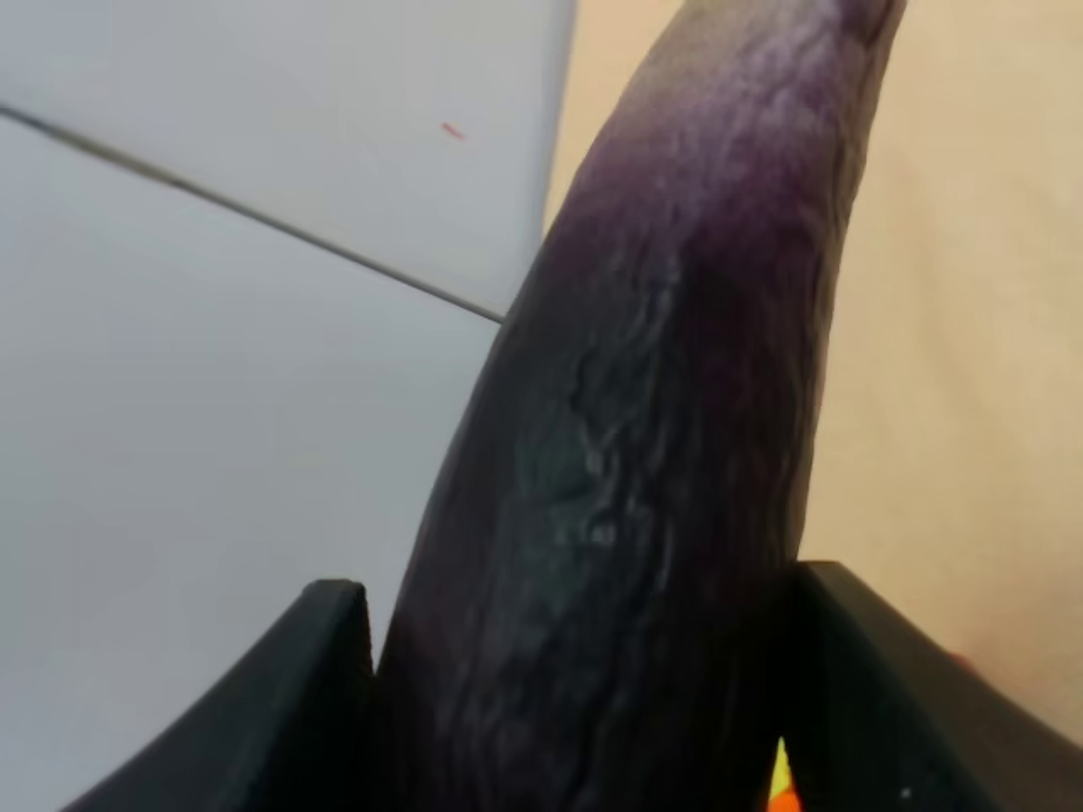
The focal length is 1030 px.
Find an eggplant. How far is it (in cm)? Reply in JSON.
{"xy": [660, 423], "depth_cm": 9.4}
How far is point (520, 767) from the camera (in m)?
0.085
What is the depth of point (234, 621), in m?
0.394
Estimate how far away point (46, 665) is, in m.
0.356
